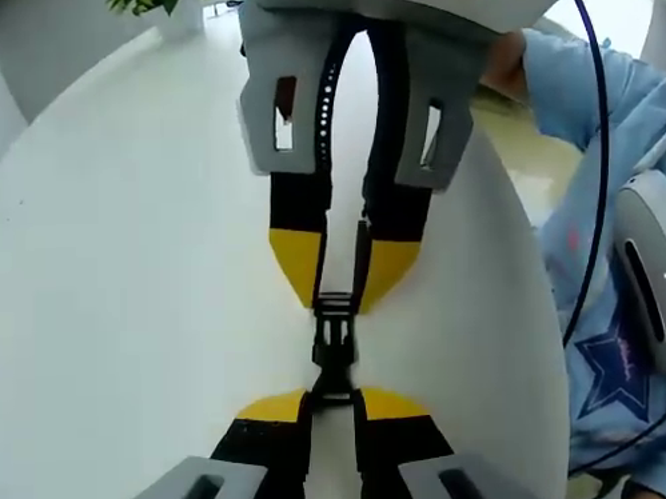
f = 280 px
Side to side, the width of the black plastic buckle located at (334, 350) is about 2.1 cm.
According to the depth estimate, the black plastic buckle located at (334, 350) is 13.4 cm from the camera.
